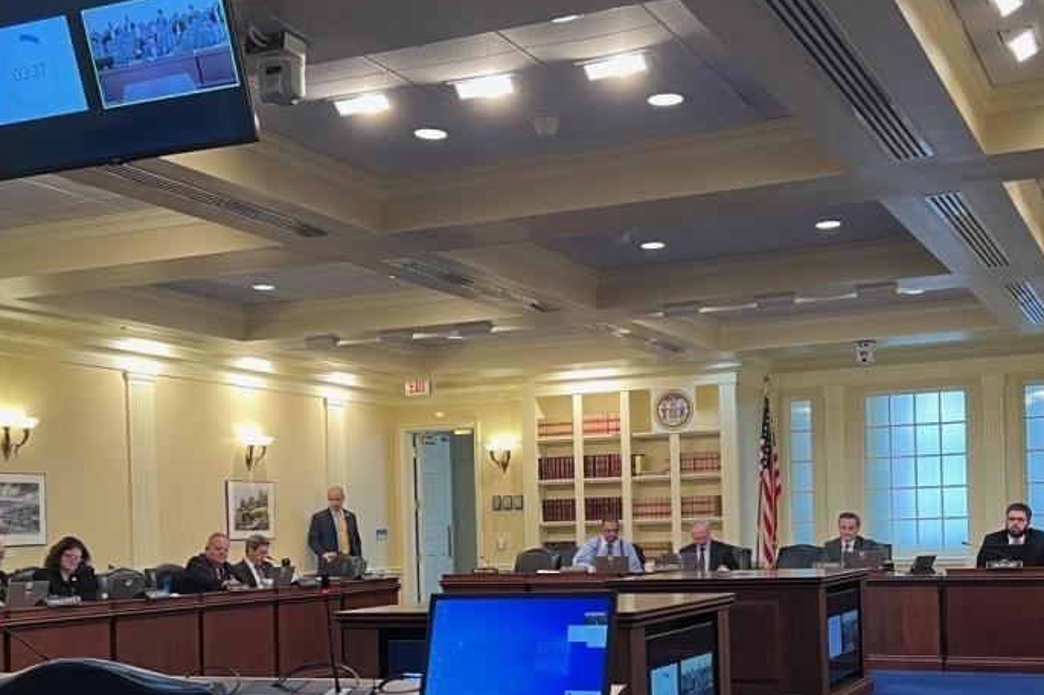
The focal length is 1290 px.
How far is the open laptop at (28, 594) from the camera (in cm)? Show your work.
Edges: (4, 594), (48, 594)
True size ≈ 27.3 cm
Apparent size = 48 - 4 = 44 px
Depth = focal length × true size / apparent size = 1290 × 27.3 / 44 = 800.4 cm
